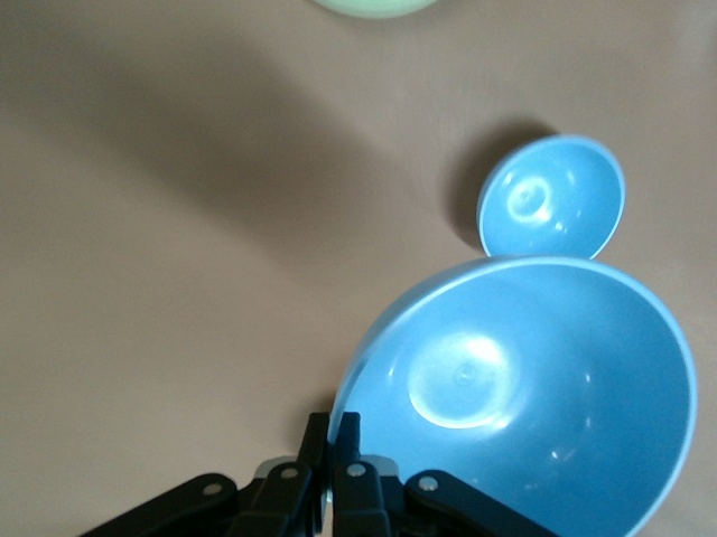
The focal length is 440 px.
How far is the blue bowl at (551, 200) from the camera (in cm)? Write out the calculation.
Physical size ≈ 13.3 cm
Edges: (481, 194), (624, 197)
Size in pixels = √((624 − 481)² + (197 − 194)²) = 143 px
Distance = focal length × physical size ÷ size in pixels = 440 × 13.3 ÷ 143 = 40.9 cm
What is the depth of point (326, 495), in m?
0.137
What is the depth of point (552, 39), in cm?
37.5
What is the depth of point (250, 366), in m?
0.495
